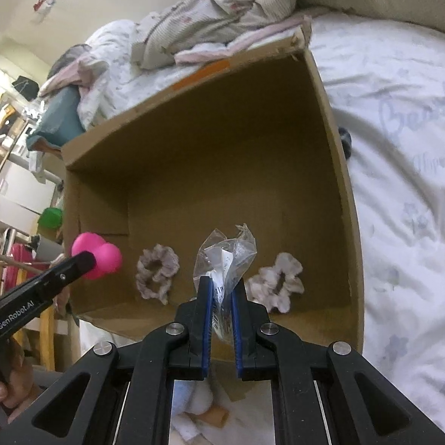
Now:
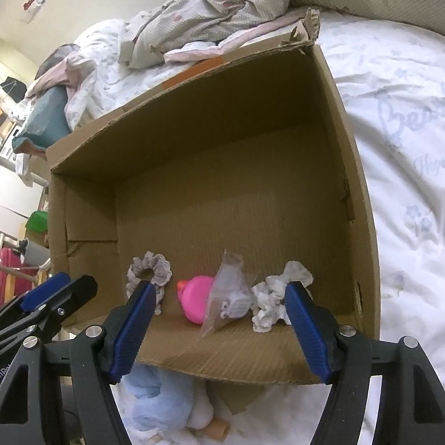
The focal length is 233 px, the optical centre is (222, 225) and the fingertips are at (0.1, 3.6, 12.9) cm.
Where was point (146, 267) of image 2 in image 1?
[155, 258]
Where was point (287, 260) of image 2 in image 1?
[279, 252]
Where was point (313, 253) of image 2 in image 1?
[312, 247]
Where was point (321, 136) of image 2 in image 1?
[320, 136]
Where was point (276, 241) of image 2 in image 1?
[277, 235]
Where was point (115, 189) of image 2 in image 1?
[127, 185]
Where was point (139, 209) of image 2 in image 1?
[150, 205]
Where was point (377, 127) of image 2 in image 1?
[376, 127]
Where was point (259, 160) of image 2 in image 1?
[262, 158]
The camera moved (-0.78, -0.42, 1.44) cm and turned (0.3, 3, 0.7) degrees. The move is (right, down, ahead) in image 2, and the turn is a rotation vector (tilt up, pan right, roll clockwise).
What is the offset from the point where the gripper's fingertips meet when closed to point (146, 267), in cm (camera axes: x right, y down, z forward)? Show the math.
Same point in image 1: (155, 258)
Lens distortion: small
Without the rotation = (155, 258) rotated by (-0.3, -3, -0.7) degrees = (142, 261)
Parallax in y = 261 - 267 = -6 px, too small to triangulate
Depth: about 24.8 cm
Right of the camera: about -8.4 cm
Down from the camera: about 4.6 cm
From the fingertips = (right, down, depth) - fingertips = (-8.4, 4.6, 24.8) - (0.1, 3.6, 12.9) = (-8.5, 1.0, 11.9) cm
Would the fingertips close on that exact spot? no
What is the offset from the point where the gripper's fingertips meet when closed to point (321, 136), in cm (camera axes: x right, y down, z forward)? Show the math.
Same point in image 1: (320, 136)
Lens distortion: large, but it has little effect on this depth
Without the rotation = (320, 136) rotated by (-0.3, -3, -0.7) degrees = (305, 138)
Parallax in x = 305 - 321 = -16 px
Pixels from centre = 305 - 222 = 83 px
Depth = (focal length * move right - pixels from centre * move ahead) / parallax = (233 * (-0.78) - 83 * 1.44) / (-16) = (-181.74 - 119.52) / (-16) = -301.26 / (-16) = 18.8 cm
Right of the camera: about 9.1 cm
Down from the camera: about -8.2 cm
From the fingertips = (right, down, depth) - fingertips = (9.1, -8.2, 18.8) - (0.1, 3.6, 12.9) = (9.0, -11.8, 5.9) cm
Would the fingertips close on that exact spot? no
